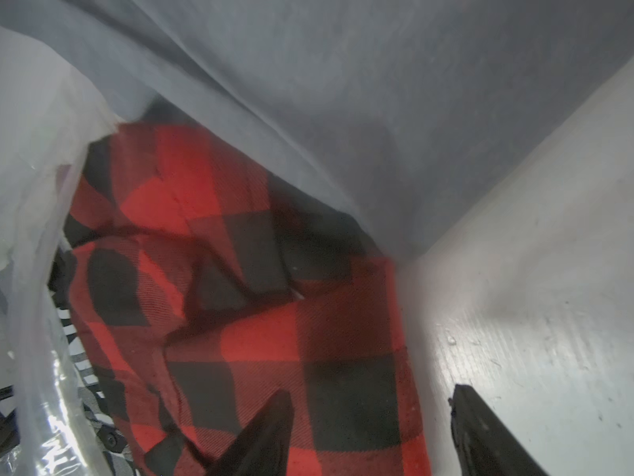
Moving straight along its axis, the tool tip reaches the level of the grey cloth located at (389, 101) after 3.7 centimetres.
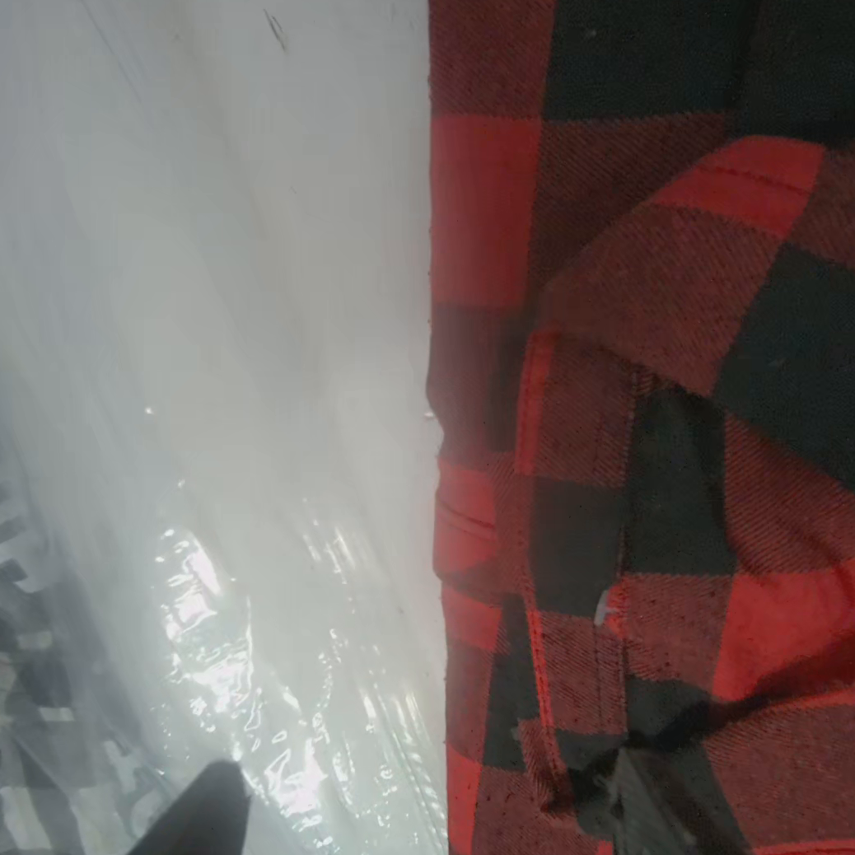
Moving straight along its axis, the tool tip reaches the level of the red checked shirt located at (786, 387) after 3.9 centimetres.
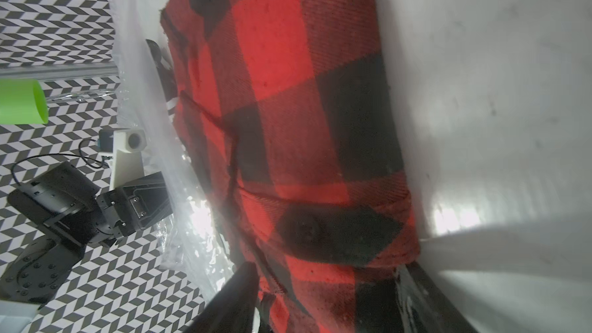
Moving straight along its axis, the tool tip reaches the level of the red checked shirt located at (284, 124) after 2.2 centimetres.
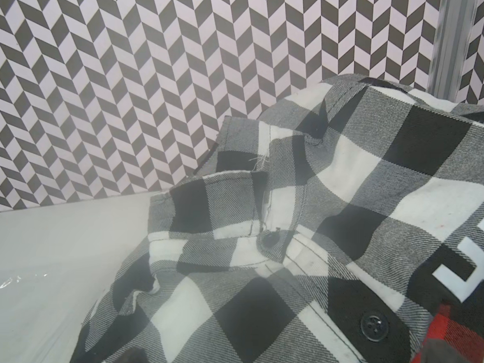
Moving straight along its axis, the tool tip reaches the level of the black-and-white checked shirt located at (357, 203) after 11.0 centimetres.
